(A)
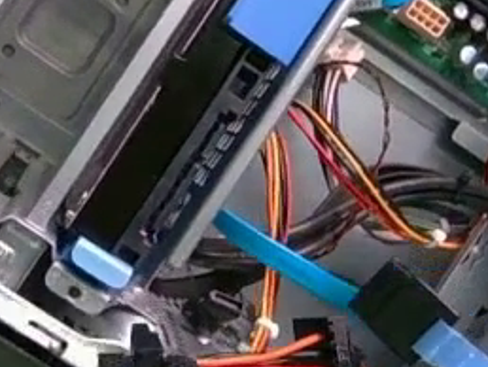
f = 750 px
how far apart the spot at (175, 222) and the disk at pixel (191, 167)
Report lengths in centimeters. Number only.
1.7
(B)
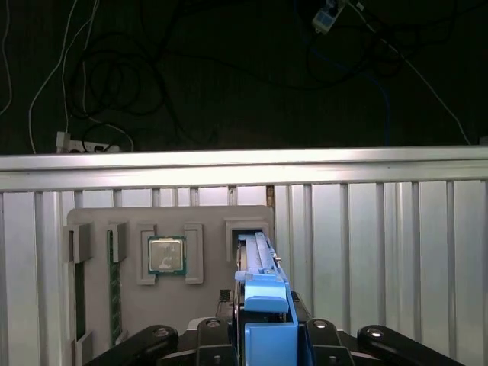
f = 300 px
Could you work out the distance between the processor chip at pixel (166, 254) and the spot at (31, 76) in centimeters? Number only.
120.1
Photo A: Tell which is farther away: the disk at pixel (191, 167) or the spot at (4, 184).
spot at (4, 184)
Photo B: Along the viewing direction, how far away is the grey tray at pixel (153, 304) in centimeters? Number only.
30.7
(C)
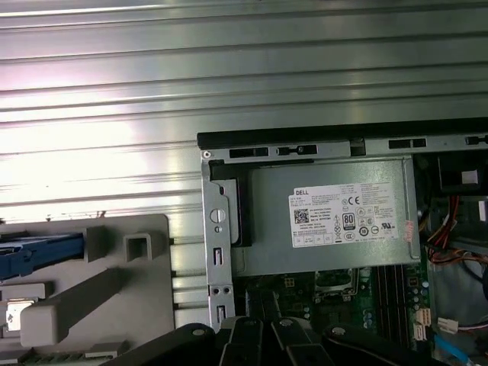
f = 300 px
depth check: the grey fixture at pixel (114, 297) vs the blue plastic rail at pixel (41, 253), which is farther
grey fixture
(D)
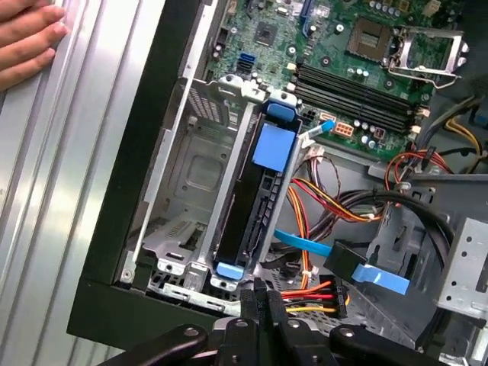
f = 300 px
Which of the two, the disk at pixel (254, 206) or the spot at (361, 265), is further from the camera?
disk at pixel (254, 206)
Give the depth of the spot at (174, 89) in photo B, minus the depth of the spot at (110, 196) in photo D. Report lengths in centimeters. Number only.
96.1
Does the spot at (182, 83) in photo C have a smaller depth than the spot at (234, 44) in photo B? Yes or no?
yes
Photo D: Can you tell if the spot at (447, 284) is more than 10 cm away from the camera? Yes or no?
yes
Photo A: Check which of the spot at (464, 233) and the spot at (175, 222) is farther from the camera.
spot at (464, 233)
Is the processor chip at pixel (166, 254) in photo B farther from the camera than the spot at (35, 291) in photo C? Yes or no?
no
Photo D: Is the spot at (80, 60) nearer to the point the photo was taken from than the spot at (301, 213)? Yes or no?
no
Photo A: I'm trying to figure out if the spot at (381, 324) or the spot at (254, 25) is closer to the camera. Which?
spot at (381, 324)
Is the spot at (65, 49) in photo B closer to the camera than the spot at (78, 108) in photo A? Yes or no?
no
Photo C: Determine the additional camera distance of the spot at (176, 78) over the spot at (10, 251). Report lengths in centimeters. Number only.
15.0
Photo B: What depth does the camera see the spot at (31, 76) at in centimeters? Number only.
112.3
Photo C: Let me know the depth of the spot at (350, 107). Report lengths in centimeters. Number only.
38.3
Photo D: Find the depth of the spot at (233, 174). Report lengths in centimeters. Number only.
19.9
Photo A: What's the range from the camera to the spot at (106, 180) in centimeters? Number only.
19.6
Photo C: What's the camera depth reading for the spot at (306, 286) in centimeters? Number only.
35.0
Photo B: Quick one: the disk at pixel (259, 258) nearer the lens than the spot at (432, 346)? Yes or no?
yes
